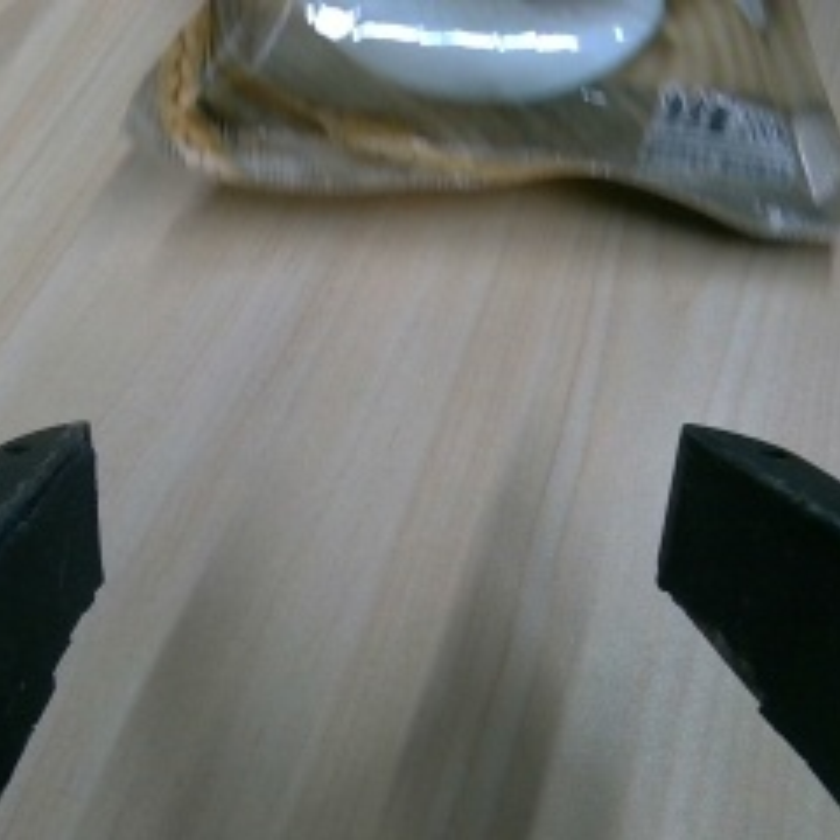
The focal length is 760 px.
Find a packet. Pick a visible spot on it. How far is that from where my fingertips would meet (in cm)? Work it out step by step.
Where the fingertips would meet: pixel (380, 471), depth ≈ 11.4 cm
Packet: pixel (519, 106), depth ≈ 14.9 cm
Forward = object depth − fingertip depth = 14.9 − 11.4 = 3.5 cm
Right of the fingertips ≈ 3.1 cm
Down from the fingertips ≈ -6.9 cm
Total distance = √(forward² + right² + down²) = √(3.5² + 3.1² + (-6.9)²) = 8.3 cm
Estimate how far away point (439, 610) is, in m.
0.125
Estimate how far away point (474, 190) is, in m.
0.164
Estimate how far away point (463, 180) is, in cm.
14.8
